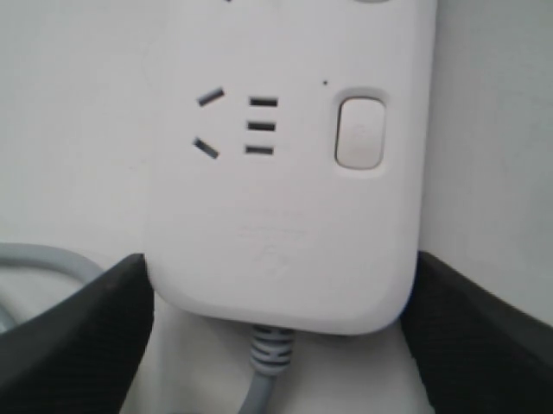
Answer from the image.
Q: Estimate the depth separation of the surface at (189,333) relative to the surface at (432,385).
A: 0.051 meters
Q: Need depth of the surface at (145,41) from the camera.
A: 0.148 meters
Q: Give me the range from the camera to the surface at (511,372).
A: 0.061 meters
Q: what depth is the surface at (328,320) at
A: 0.099 meters
Q: Give me the depth of the surface at (200,320).
A: 0.137 meters
